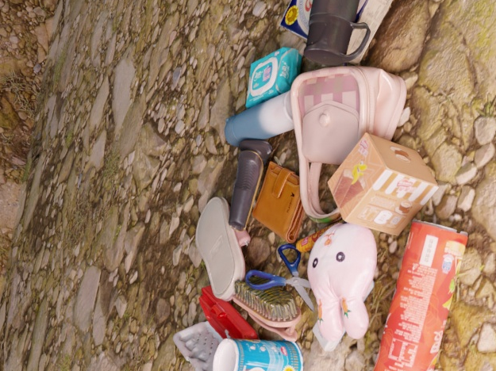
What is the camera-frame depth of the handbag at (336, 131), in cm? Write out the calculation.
Opposite edges: (334, 66), (333, 219)
Actual size across the view ≈ 22.8 cm
Apparent size = sqrt((334 - 333)^2 + (219 - 66)^2) = 153 px
Focal length ≈ 730 px
Distance = focal length * actual size / apparent size = 730 * 22.8 / 153 = 108.8 cm
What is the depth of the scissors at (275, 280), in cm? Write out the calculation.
Opposite edges: (244, 278), (314, 304)
Actual size across the view ≈ 11.4 cm
Apparent size = sqrt((314 - 244)^2 + (304 - 278)^2) = 75 px
Distance = focal length * actual size / apparent size = 730 * 11.4 / 75 = 111.0 cm
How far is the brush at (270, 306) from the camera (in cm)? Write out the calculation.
Opposite edges: (234, 287), (300, 320)
Actual size across the view ≈ 11.6 cm
Apparent size = sqrt((300 - 234)^2 + (320 - 287)^2) = 74 px
Distance = focal length * actual size / apparent size = 730 * 11.6 / 74 = 114.4 cm
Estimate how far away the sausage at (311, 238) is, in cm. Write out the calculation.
Opposite edges: (294, 245), (334, 227)
Actual size across the view ≈ 6.5 cm
Apparent size = sqrt((334 - 294)^2 + (245 - 227)^2) = 44 px
Distance = focal length * actual size / apparent size = 730 * 6.5 / 44 = 107.8 cm
